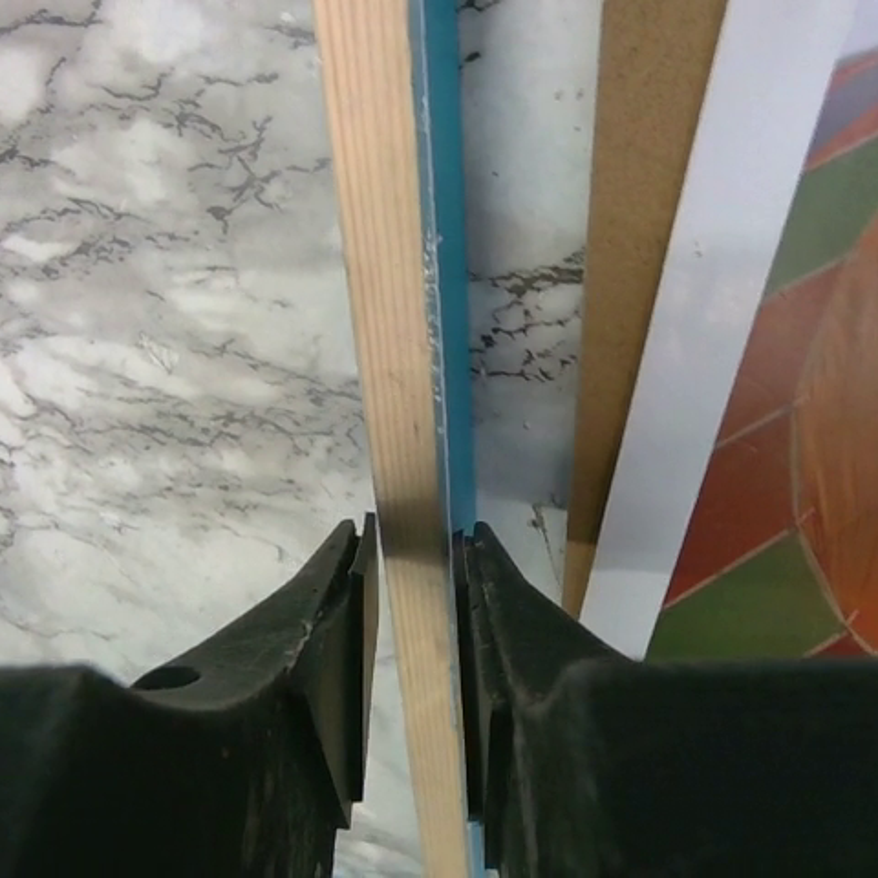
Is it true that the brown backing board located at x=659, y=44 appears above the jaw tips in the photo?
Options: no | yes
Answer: yes
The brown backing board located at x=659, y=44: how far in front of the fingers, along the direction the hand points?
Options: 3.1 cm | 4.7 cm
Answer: 3.1 cm
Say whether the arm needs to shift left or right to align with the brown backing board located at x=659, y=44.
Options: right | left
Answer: right
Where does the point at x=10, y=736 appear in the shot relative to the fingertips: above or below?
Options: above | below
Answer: below
